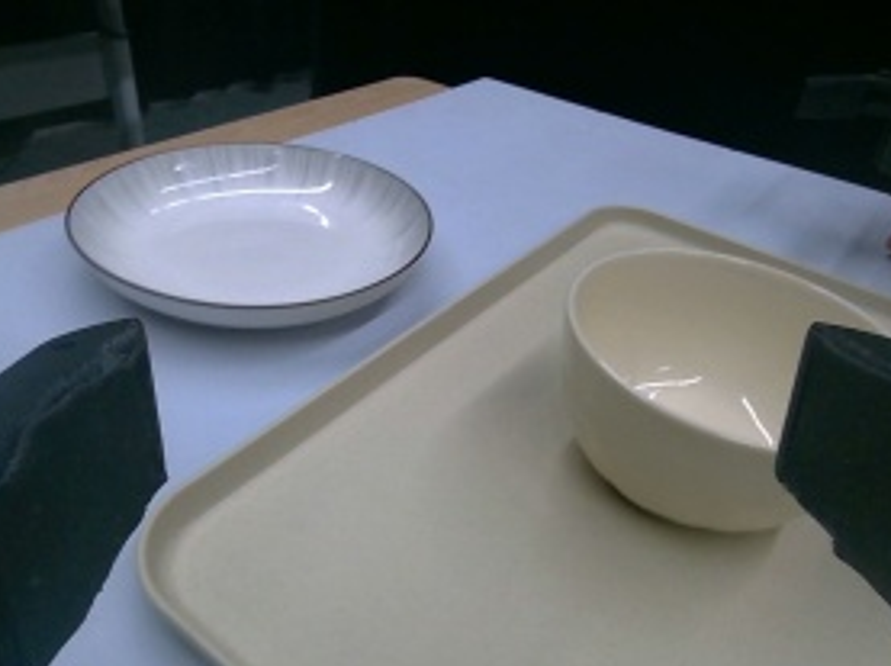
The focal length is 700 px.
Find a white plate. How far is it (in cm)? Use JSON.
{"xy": [249, 226], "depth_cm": 40.4}
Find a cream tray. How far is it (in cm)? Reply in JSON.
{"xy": [387, 612], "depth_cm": 21.8}
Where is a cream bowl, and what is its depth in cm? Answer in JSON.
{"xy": [689, 378], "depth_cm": 31.1}
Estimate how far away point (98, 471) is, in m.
0.07
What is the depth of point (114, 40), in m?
1.70
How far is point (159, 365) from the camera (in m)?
0.30
